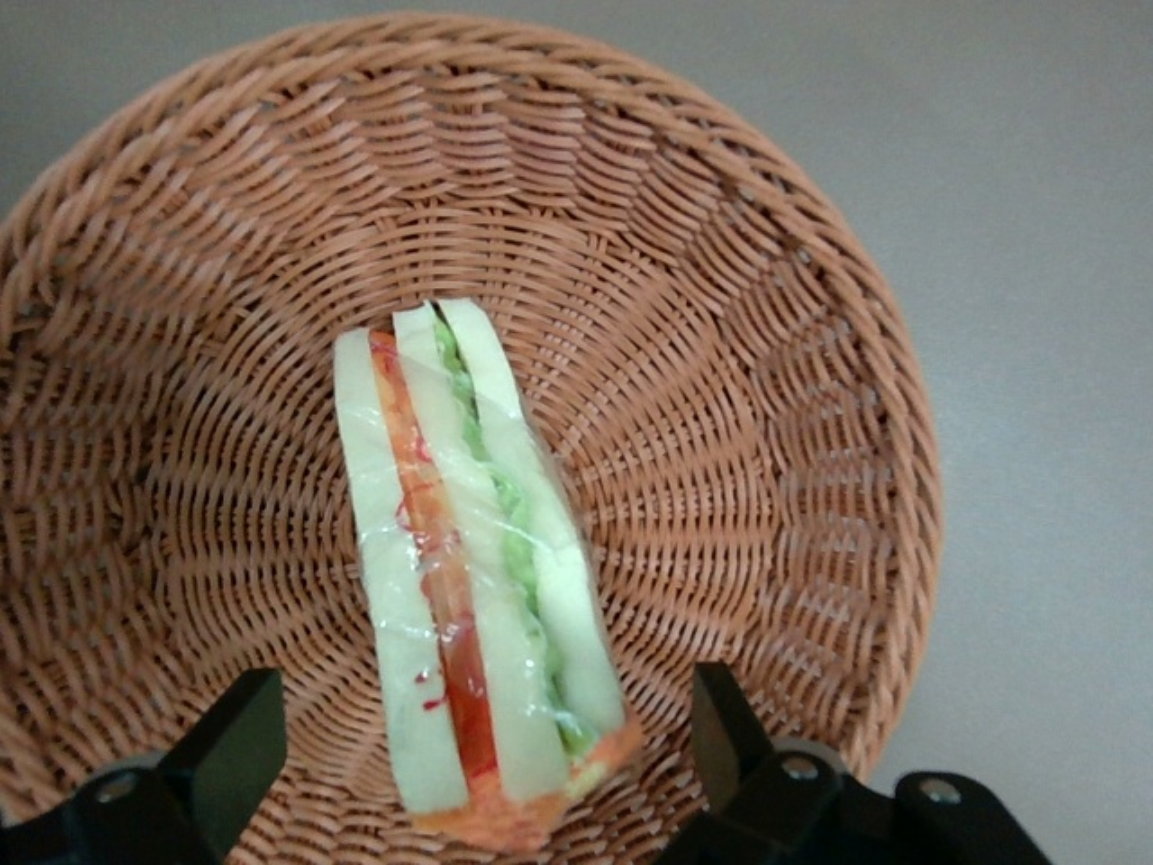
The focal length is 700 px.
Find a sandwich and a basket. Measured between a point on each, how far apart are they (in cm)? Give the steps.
Sandwich: pixel (510, 719), depth ≈ 16.2 cm
Basket: pixel (330, 175), depth ≈ 21.3 cm
Gap across the image ≈ 15.8 cm
Depth gap = 21.3 - 16.2 = 5.1 cm
Total distance = √(gap across the image² + depth gap²) = √(15.8² + 5.1²) = 16.6 cm
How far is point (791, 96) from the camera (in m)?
0.245
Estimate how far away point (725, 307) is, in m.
0.234
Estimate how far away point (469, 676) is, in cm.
16.0
